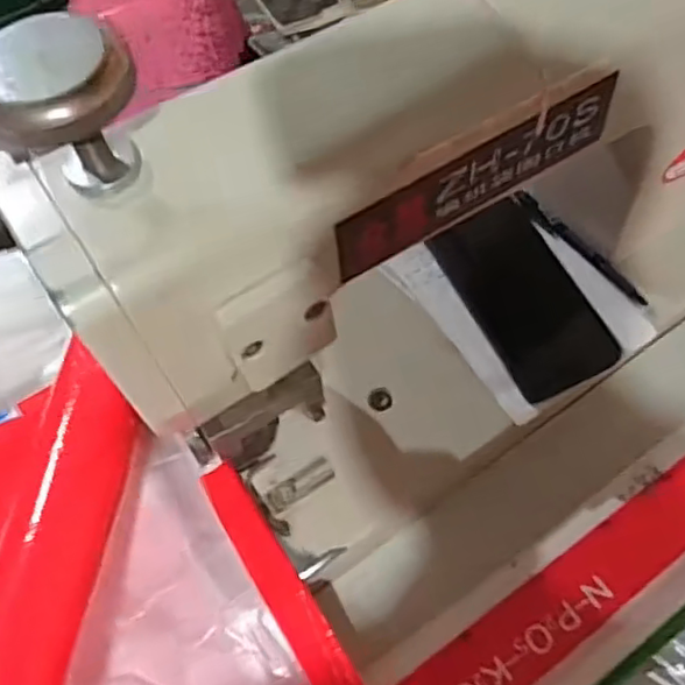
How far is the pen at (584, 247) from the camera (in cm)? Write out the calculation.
Opposite edges: (517, 196), (648, 305)
Actual size parallel to the image plane ≈ 13.1 cm
Size in pixels = √((648 − 517)² + (305 − 196)²) = 170 px
Focal length ≈ 730 px
Distance from the camera = focal length × actual size / size in pixels = 730 × 13.1 / 170 = 56.3 cm
